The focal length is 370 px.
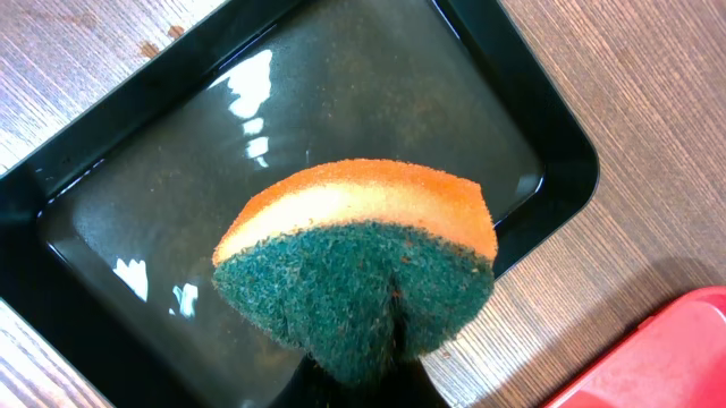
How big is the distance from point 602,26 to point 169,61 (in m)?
0.254

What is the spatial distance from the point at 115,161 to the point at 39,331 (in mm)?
91

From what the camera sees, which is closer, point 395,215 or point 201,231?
point 395,215

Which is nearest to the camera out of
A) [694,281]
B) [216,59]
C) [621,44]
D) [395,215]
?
[395,215]

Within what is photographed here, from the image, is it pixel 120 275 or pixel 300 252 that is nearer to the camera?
pixel 300 252

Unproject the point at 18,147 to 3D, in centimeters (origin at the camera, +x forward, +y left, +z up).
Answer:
(19.8, 18.8, 3.1)

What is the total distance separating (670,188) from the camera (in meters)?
0.246

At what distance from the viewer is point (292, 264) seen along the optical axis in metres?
0.065

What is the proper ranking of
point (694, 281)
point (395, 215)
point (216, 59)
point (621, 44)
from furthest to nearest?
point (694, 281), point (621, 44), point (216, 59), point (395, 215)

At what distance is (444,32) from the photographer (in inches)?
8.51

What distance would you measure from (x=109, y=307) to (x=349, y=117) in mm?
176

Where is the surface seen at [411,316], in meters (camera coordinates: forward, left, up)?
(0.072, -0.009, -0.022)

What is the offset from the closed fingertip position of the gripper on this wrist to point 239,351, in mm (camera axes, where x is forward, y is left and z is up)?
(124, 73, -54)

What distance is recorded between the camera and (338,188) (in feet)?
0.219

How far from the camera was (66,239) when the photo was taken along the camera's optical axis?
0.667 feet

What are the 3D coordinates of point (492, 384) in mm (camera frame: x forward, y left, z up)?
(244, -86, -120)

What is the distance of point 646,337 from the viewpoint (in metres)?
0.250

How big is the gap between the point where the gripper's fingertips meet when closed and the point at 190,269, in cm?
15.4

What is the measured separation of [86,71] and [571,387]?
35.4 cm

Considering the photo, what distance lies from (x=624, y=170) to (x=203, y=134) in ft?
0.870

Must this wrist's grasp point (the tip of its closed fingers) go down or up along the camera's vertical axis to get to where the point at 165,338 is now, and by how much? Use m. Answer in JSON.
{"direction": "down", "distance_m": 0.044}

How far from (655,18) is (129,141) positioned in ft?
1.080

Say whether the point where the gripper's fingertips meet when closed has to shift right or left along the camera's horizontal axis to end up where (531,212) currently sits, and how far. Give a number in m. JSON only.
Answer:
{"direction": "right", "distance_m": 0.100}

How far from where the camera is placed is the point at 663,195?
246mm

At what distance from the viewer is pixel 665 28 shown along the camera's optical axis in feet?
0.772

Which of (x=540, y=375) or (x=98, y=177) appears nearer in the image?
(x=98, y=177)

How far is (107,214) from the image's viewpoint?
0.672 feet
